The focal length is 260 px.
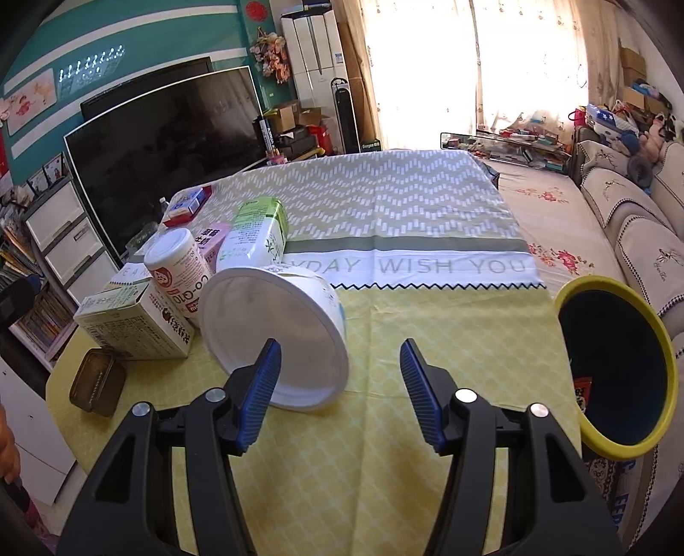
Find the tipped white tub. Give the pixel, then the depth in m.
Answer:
(292, 306), 0.129 m

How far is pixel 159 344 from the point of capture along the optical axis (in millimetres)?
175

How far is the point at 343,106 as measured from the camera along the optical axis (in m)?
1.99

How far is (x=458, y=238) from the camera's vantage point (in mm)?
246

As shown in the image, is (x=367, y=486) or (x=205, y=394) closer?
(x=205, y=394)

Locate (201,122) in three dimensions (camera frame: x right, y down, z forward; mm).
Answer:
(-936, -1067, 1373)

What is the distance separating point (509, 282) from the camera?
7.54 inches

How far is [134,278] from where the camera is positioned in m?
0.31

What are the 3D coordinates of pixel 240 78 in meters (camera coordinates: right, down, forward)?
(-0.750, -1.514, 1.444)

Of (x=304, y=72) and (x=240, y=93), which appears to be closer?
(x=240, y=93)

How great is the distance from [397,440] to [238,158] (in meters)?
2.06

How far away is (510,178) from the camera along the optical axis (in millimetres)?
1518

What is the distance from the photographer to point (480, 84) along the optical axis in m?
1.74

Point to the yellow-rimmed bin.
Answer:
[667, 364]

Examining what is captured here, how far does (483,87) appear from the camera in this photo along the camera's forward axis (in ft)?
5.75

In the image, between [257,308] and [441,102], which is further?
[441,102]

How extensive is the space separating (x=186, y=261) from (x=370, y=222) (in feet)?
0.65

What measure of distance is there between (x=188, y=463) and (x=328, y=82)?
266.6 cm

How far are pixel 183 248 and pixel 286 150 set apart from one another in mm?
1981
